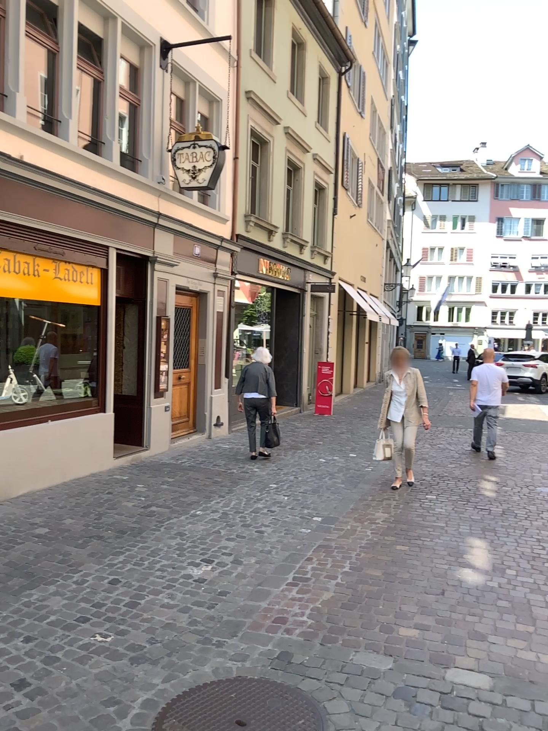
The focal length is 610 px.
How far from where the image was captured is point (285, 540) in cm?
490

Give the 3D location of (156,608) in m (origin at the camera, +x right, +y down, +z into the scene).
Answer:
(-0.70, 1.44, 3.59)

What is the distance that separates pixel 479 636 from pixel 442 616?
271 mm

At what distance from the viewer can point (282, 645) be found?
3207mm

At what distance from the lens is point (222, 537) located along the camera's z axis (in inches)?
194

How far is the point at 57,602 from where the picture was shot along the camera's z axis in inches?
142

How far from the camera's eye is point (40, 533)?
472cm

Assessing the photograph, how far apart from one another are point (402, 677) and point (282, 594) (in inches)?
43.1

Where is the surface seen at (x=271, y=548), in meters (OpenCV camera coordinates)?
(-0.03, 1.43, 4.70)

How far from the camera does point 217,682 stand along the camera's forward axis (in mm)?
2855

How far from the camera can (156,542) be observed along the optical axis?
4699mm

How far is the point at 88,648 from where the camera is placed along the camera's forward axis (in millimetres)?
3104

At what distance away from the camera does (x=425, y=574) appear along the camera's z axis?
4230 mm

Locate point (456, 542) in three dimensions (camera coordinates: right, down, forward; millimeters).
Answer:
(1463, 1444, 4910)
